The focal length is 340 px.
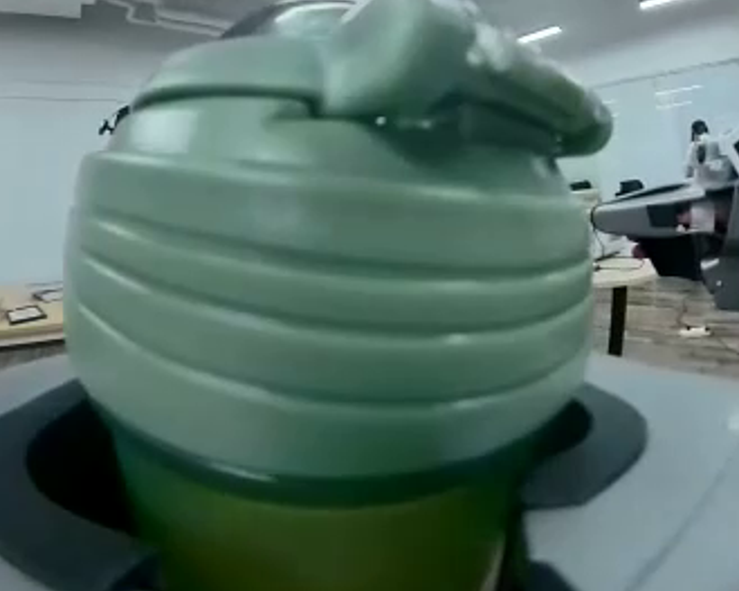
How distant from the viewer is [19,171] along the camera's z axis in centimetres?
179.1

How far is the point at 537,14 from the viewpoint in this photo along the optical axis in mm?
3790

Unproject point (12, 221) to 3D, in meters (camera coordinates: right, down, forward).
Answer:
(-2.875, -0.353, 1.869)

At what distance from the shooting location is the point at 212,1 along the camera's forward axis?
2289 mm

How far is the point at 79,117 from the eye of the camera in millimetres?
1993

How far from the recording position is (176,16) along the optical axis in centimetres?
185.8

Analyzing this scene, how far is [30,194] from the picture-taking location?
191.3cm

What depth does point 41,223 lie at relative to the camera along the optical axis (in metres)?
2.041

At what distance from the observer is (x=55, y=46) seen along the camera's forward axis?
1.611m

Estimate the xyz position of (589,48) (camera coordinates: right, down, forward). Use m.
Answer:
(3.380, -3.257, 3.646)

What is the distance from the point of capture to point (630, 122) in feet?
12.178

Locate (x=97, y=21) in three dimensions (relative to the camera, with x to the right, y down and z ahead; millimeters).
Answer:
(-2460, -2277, 1763)
